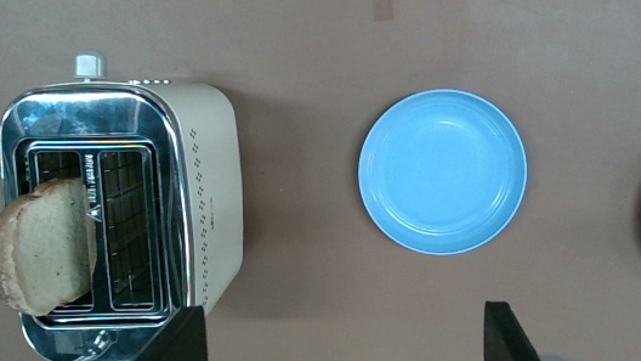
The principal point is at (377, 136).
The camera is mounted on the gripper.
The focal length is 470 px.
Locate the toaster relative to the gripper fingertips. Express the answer as x, y, z in cm on the camera axes x right, y down, z forward. -17.6, -5.4, 22.1
